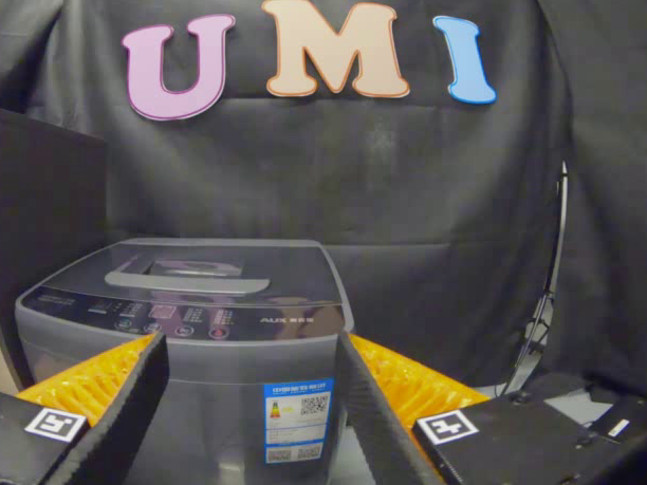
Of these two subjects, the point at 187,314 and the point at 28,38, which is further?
the point at 28,38

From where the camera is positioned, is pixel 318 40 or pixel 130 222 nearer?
pixel 318 40

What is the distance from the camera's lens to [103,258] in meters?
0.455

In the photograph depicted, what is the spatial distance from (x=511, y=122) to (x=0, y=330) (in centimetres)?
111.0

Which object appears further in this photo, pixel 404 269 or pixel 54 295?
pixel 404 269

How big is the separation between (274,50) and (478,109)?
0.523m

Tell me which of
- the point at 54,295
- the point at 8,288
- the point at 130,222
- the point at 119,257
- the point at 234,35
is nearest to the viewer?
the point at 8,288

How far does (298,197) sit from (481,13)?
817mm

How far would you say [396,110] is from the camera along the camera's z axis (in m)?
0.725

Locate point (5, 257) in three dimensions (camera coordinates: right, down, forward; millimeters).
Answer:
(-351, 34, 269)

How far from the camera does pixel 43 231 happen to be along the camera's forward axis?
13.63 inches

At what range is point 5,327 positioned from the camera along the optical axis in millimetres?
266

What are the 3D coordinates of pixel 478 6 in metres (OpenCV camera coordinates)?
(0.497, -0.739, 0.699)

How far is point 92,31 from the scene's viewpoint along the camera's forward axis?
0.608 m

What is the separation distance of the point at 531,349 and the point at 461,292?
24.17 inches

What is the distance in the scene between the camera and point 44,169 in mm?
329

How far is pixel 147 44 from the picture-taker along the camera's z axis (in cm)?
63.9

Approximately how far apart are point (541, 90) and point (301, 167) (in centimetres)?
76.5

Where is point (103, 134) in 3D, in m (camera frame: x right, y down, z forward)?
(-0.542, -0.300, 0.694)

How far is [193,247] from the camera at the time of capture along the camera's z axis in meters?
0.536

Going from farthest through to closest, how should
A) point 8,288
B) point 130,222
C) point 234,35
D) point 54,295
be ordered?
point 130,222, point 234,35, point 54,295, point 8,288

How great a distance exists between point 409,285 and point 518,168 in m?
0.451

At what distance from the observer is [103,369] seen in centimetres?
10.2
